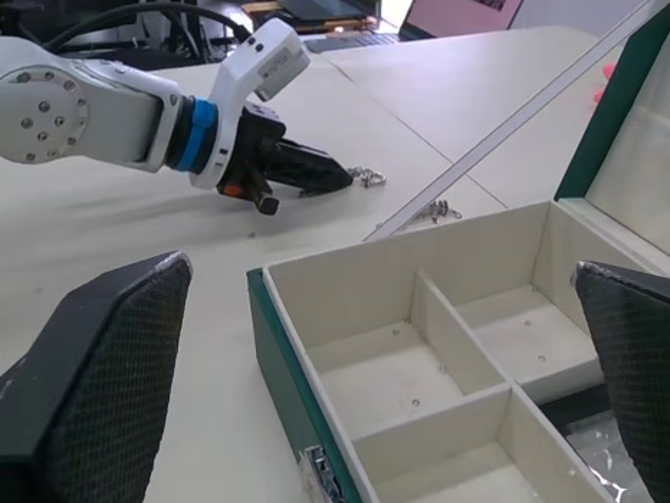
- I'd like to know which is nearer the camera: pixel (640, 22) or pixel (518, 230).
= pixel (640, 22)
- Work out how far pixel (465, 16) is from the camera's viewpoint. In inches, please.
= 41.5
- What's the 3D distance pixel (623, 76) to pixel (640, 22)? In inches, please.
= 1.1
